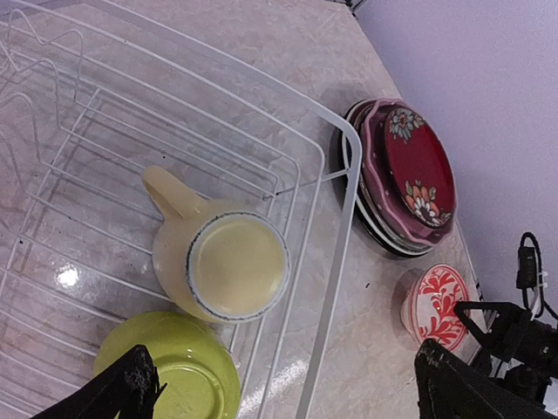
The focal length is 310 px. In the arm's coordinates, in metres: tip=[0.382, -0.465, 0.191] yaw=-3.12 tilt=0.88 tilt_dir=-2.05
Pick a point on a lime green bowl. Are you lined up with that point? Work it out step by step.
Lime green bowl: at (193, 362)
Spot straight below the gripper: (196, 331)
Gap right in the image ≈ -0.006 m
Gap up in the image ≈ -0.019 m
Image right, in the arm's axes = (cos(yaw), sin(yaw)) = (cos(-3.12), sin(-3.12)) = (-1.000, -0.022)
Image up, in the arm's axes = (-sin(yaw), cos(yaw)) = (0.022, -1.000)
Move = gap right × image right + gap up × image up = -0.006 × (-1.000, -0.022) + (-0.019) × (0.022, -1.000) = (0.006, 0.019) m
New position = tip + move = (0.382, -0.465) + (0.006, 0.019) = (0.388, -0.446) m
Distance to move = √(0.006² + 0.019²) = 0.01992 m
Lined up (within 0.02 m)? 0.01992 < 0.02, so yes
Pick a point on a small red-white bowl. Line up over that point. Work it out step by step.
Small red-white bowl: at (429, 318)
Spot straight below the gripper: (196, 331)
Gap right in the image ≈ 0.310 m
Gap up in the image ≈ -0.017 m, ignoring height (the point only appears above the landing spot because of the viewpoint)
Image right, in the arm's axes = (cos(yaw), sin(yaw)) = (cos(-3.12), sin(-3.12)) = (-1.000, -0.022)
Image up, in the arm's axes = (-sin(yaw), cos(yaw)) = (0.022, -1.000)
Move = gap right × image right + gap up × image up = 0.310 × (-1.000, -0.022) + (-0.017) × (0.022, -1.000) = (-0.310, 0.010) m
New position = tip + move = (0.382, -0.465) + (-0.310, 0.010) = (0.072, -0.455) m
Distance to move = √((-0.310)² + 0.010²) = 0.310 m
Lined up before the move (within 0.02 m)? 0.310 ≥ 0.02, so no
